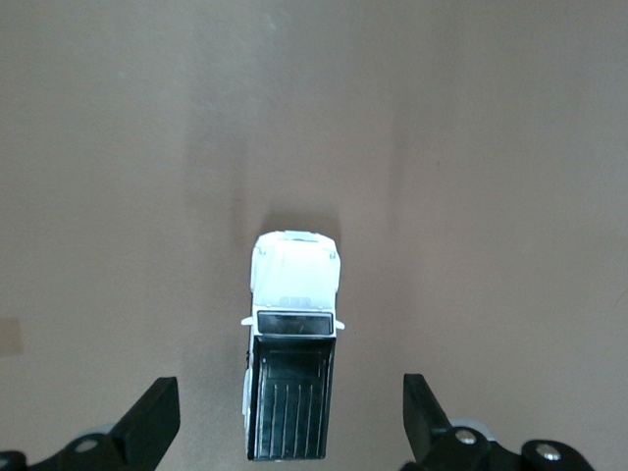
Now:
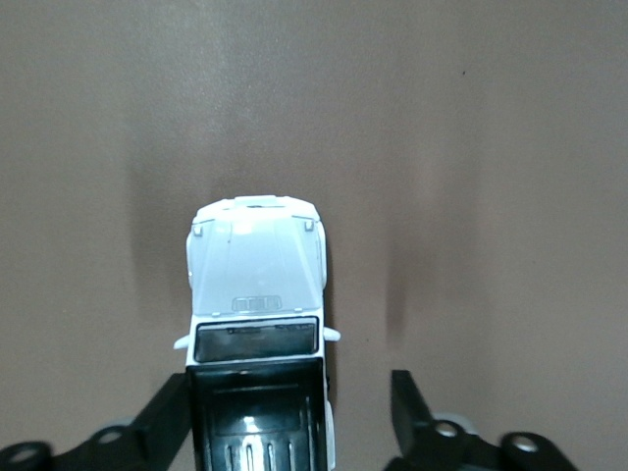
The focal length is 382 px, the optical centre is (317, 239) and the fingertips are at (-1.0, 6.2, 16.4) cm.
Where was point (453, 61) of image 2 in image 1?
[432, 156]
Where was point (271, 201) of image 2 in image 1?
[308, 236]
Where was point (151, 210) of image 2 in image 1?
[214, 234]
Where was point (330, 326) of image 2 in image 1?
[337, 319]
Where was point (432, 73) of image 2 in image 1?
[417, 161]
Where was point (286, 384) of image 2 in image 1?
[312, 351]
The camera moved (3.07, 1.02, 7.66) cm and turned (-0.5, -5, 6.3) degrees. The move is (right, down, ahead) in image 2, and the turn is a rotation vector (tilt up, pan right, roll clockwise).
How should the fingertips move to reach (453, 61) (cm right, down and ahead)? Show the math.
In image 1: (432, 156)
Lens distortion: small
With the camera's turn undone = (432, 156) rotated by (0.5, 5, -6.3) degrees = (459, 136)
Shift in y = 136 - 61 = 75 px
Pixels from centre = 136 - 239 = -103 px
Depth = (focal length * move down - pixels from centre * move ahead) / shift = (382 * 1.02 - (-103) * 7.66) / 75 = (389.64 - (-788.98)) / 75 = 1178.62 / 75 = 15.7 cm
Right of the camera = (x - centre x) * depth / focal length = (453 - 317) * 15.7 / 382 = 5.6 cm
Down from the camera = (y - centre y) * depth / focal length = (61 - 239) * 15.7 / 382 = -7.3 cm
From the fingertips = (right, down, depth) - fingertips = (5.6, -7.3, 15.7) - (-1.0, 6.2, 16.4) = (6.6, -13.5, -0.7) cm
Between the fingers? no
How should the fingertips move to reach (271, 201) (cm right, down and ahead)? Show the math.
In image 1: (308, 236)
Lens distortion: small
With the camera's turn undone = (308, 236) rotated by (0.5, 5, -6.3) degrees = (341, 232)
Shift in x = 341 - 271 = 70 px
Pixels from centre = 341 - 317 = 24 px
Depth = (focal length * move right - pixels from centre * move ahead) / shift = (382 * 3.07 - 24 * 7.66) / 70 = (1172.74 - 183.84) / 70 = 988.9 / 70 = 14.1 cm
Right of the camera = (x - centre x) * depth / focal length = (271 - 317) * 14.1 / 382 = -1.7 cm
Down from the camera = (y - centre y) * depth / focal length = (201 - 239) * 14.1 / 382 = -1.4 cm
From the fingertips = (right, down, depth) - fingertips = (-1.7, -1.4, 14.1) - (-1.0, 6.2, 16.4) = (-0.7, -7.6, -2.3) cm
Between the fingers? no
